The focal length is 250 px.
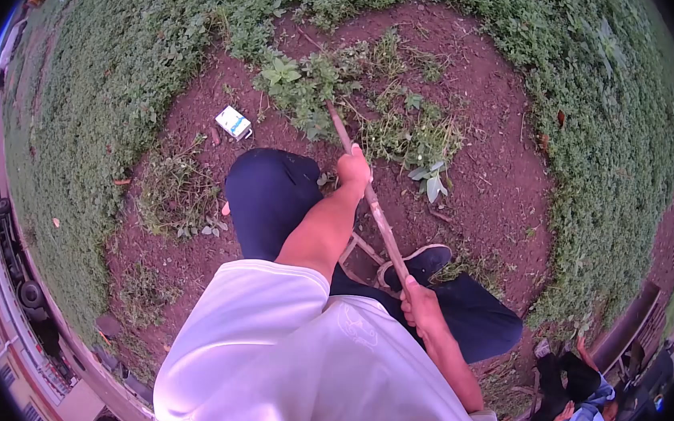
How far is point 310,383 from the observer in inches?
5.48

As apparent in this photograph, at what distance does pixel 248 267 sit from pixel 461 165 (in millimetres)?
716

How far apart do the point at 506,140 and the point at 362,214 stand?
1.995 feet

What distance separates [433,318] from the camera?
0.40 metres

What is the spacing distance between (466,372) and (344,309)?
0.31m

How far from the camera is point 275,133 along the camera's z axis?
78.3 centimetres

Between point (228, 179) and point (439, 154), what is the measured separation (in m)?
0.57

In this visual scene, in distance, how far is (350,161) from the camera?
54.7 cm

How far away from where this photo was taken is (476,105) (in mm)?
695

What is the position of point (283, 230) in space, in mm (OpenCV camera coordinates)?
(-80, 30, 359)

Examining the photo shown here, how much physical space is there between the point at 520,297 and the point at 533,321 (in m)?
0.20

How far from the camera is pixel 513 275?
2.798ft

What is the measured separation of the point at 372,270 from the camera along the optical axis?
85.1 cm

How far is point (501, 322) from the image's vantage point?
16.38 inches

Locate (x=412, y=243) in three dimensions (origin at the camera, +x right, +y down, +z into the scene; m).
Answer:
(0.258, 0.116, 0.813)

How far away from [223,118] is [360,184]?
526mm

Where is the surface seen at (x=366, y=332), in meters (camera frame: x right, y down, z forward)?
(0.036, 0.151, 0.276)

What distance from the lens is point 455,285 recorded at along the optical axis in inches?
23.65
